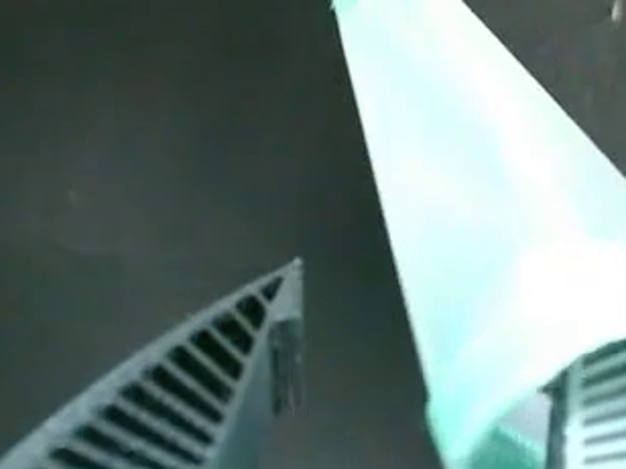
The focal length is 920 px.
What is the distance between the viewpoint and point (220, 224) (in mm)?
302

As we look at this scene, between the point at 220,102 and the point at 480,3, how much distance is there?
0.09 meters

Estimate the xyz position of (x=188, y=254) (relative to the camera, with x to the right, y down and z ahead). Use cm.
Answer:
(-4.0, 0.6, 30.3)

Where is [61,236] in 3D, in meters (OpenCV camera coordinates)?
(-0.081, 0.000, 0.308)

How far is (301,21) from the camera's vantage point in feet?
0.97

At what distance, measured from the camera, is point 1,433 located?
0.31 metres

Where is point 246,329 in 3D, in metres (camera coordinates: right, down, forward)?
(-0.009, 0.013, 0.127)

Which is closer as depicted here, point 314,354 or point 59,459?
point 59,459

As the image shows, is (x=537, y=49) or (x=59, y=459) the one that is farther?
(x=537, y=49)

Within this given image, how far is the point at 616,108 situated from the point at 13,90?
19.6cm

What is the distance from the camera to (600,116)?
0.28 m

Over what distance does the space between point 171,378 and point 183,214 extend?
0.636 feet

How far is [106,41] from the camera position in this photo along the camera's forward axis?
0.996 feet

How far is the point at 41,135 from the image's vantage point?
30.7 cm

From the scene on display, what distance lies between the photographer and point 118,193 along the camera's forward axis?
1.005ft

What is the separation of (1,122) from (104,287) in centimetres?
6.4

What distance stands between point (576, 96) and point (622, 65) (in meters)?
0.02

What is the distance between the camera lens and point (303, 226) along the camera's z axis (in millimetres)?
296

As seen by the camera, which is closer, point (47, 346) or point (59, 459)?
point (59, 459)

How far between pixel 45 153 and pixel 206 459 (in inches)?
8.89

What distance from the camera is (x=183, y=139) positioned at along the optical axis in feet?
0.99
